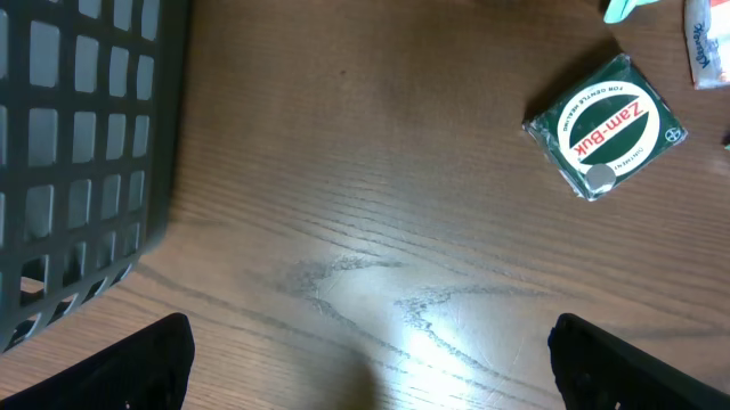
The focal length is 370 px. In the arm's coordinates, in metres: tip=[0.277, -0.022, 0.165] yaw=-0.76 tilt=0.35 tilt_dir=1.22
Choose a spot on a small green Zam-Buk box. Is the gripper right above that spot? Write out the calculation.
Small green Zam-Buk box: at (609, 126)
Spot straight below the gripper: (401, 218)
Offset right in the picture ≈ 0.121 m
Offset up in the picture ≈ 0.064 m
Picture right, in the arm's axes = (cos(yaw), sin(yaw)) = (cos(-0.76), sin(-0.76)) = (0.725, -0.689)
Picture up, in the arm's axes = (-sin(yaw), cos(yaw)) = (0.689, 0.725)
Move = offset right * picture right + offset up * picture up = 0.121 * (0.725, -0.689) + 0.064 * (0.689, 0.725) = (0.132, -0.037) m
New position = tip + move = (0.277, -0.022) + (0.132, -0.037) = (0.409, -0.059) m
Distance to move = sqrt(0.132^2 + (-0.037)^2) = 0.137 m
Lined up (within 0.02 m)? 0.137 >= 0.02, so no
